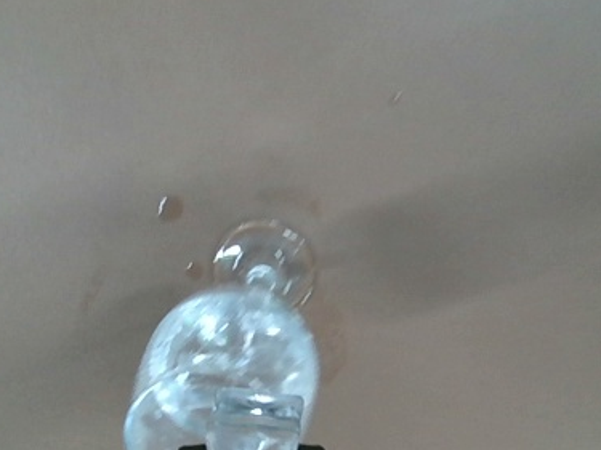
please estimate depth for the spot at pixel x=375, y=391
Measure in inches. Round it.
17 in

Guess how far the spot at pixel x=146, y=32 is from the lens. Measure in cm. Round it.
38 cm

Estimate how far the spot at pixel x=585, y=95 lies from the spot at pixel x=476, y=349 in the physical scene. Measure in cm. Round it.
17 cm

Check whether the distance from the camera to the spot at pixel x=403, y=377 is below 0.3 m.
no

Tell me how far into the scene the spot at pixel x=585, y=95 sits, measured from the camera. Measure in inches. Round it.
15 in

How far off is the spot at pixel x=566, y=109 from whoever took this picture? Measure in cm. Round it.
37 cm

